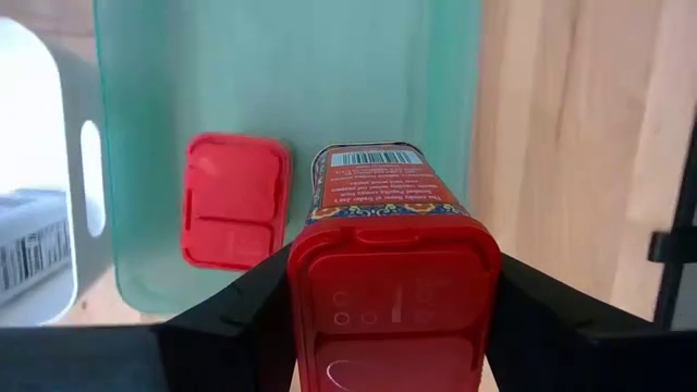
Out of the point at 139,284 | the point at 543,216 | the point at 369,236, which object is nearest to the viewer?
the point at 369,236

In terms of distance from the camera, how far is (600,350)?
52mm

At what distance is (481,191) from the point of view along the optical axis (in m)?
0.266

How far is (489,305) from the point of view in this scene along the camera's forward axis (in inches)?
3.21

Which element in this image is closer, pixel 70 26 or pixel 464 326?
pixel 464 326

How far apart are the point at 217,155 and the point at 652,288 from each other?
0.365 meters

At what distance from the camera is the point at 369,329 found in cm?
8.0

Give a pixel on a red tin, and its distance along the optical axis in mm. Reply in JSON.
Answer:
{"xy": [388, 271], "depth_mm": 76}

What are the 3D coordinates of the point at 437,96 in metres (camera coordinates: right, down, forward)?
(0.061, -0.073, 0.248)

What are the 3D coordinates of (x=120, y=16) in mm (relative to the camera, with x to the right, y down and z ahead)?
(-143, -113, 216)

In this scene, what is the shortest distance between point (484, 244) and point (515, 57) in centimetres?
22.5

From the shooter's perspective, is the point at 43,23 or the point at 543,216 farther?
the point at 543,216

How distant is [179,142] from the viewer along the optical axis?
233mm

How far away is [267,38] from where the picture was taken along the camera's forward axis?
0.749ft

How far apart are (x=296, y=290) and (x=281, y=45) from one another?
7.82 inches

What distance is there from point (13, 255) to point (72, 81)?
9.0 centimetres

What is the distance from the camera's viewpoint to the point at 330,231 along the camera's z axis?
0.075 meters

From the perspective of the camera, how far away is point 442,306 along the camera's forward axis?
0.079 meters
